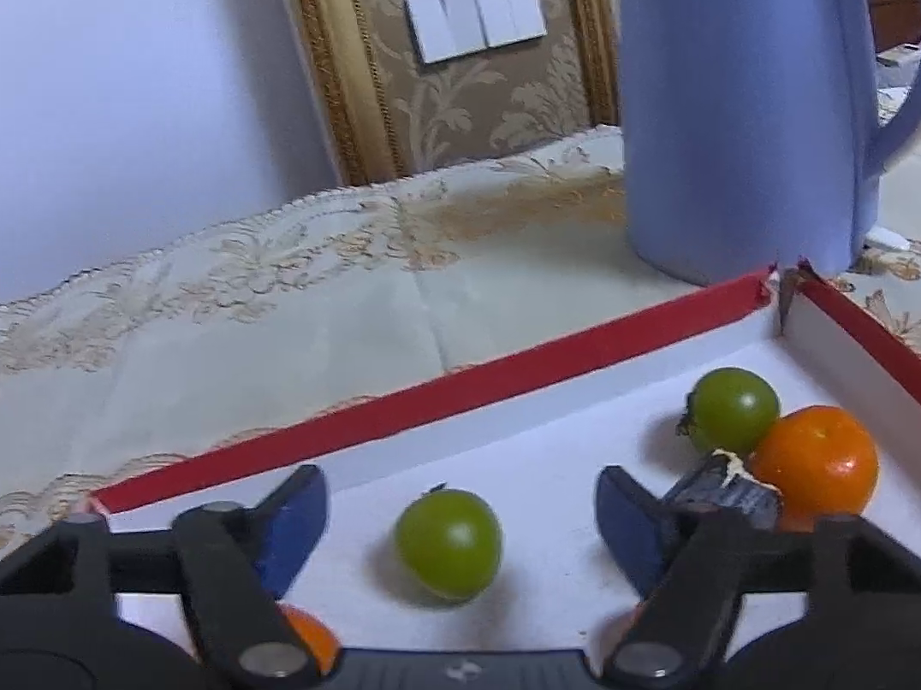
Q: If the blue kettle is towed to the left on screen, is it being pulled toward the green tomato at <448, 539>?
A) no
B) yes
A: B
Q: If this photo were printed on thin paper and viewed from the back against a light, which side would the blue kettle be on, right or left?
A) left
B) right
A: A
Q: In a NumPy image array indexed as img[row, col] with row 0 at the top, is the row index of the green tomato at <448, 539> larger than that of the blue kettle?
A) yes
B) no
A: A
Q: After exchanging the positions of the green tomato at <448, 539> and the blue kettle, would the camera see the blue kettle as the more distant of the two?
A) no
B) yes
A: A
